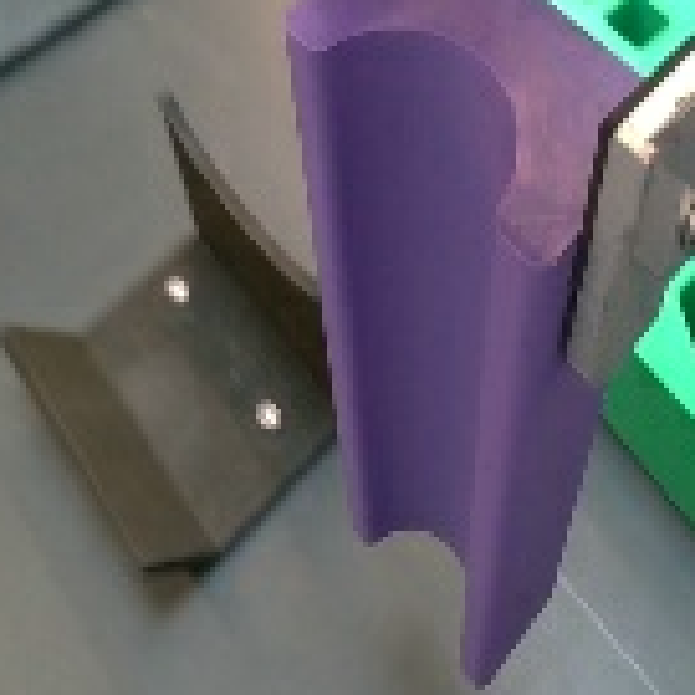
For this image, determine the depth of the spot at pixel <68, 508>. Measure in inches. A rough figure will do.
14 in
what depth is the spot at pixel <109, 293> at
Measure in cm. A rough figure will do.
42 cm
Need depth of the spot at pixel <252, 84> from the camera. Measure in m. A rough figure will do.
0.48 m
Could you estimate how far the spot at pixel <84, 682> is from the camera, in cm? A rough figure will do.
33 cm
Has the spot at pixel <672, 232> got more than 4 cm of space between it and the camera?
Yep
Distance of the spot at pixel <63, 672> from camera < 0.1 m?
Nope
